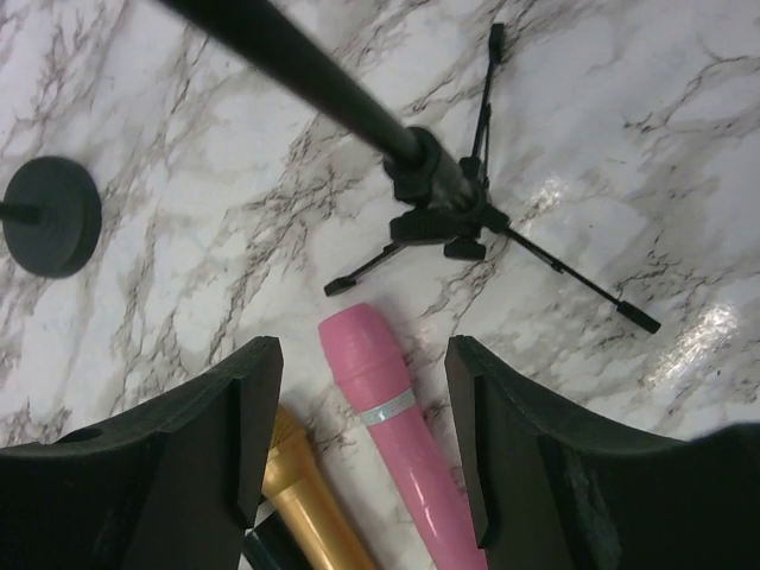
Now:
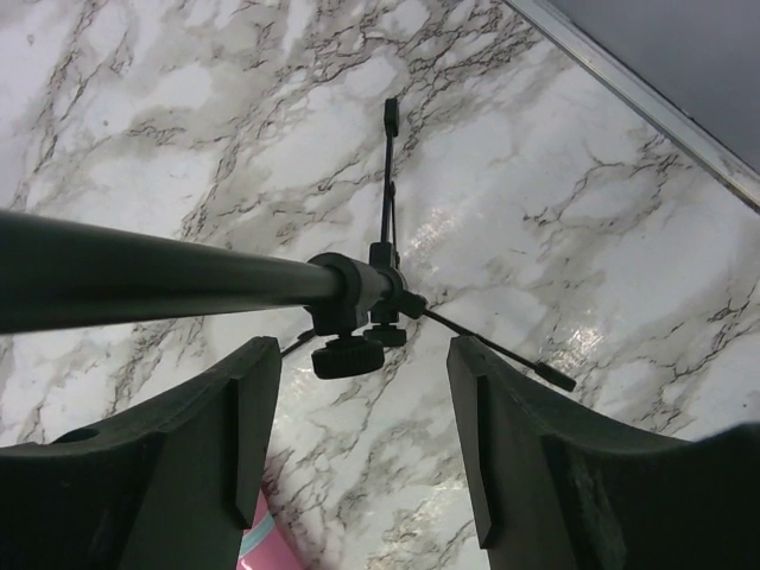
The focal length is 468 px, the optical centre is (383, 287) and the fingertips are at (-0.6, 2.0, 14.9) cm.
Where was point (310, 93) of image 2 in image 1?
[407, 17]
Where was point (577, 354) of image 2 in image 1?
[682, 268]
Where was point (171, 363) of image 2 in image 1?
[277, 277]
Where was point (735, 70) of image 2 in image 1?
out of view
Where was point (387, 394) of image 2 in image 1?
[475, 308]
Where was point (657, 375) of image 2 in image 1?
out of view
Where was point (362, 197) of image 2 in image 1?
[455, 115]
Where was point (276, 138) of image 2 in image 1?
[374, 63]
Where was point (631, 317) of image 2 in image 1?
[749, 227]
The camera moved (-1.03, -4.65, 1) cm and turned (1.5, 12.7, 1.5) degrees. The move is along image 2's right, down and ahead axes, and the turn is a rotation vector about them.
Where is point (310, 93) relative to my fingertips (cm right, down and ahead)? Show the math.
Match in image 1: (407, 17)
Lens distortion: small
With the camera's turn undone = (407, 17) rotated by (-1.5, -12.7, -1.5) degrees = (296, 30)
Disparity in y = 30 - 93 = -63 px
Pixels from centre = 30 - 287 = -257 px
Depth = (focal length * move down - pixels from centre * move ahead) / disparity = (468 * (-4.65) - (-257) * 1) / (-63) = (-2176.2 - (-257)) / (-63) = -1919.2 / (-63) = 30.5 cm
Right of the camera: about -4.8 cm
Down from the camera: about -12.8 cm
From the fingertips = (right, down, depth) - fingertips = (-4.8, -12.8, 30.5) - (-0.6, 2.0, 14.9) = (-4.2, -14.8, 15.6) cm
Between the fingers? no
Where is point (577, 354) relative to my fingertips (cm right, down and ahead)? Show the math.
Match in image 1: (682, 268)
Lens distortion: small
With the camera's turn undone = (682, 268) rotated by (-1.5, -12.7, -1.5) degrees = (552, 276)
Disparity in y = 276 - 354 = -78 px
Pixels from centre = 276 - 287 = -11 px
Depth = (focal length * move down - pixels from centre * move ahead) / disparity = (468 * (-4.65) - (-11) * 1) / (-78) = (-2176.2 - (-11)) / (-78) = -2165.2 / (-78) = 27.8 cm
Right of the camera = (x - centre x) * depth / focal length = (577 - 383) * 27.8 / 468 = 11.5 cm
Down from the camera = (y - centre y) * depth / focal length = (354 - 287) * 27.8 / 468 = 4.0 cm
From the fingertips = (right, down, depth) - fingertips = (11.5, 4.0, 27.8) - (-0.6, 2.0, 14.9) = (12.1, 2.0, 12.9) cm
Between the fingers? no
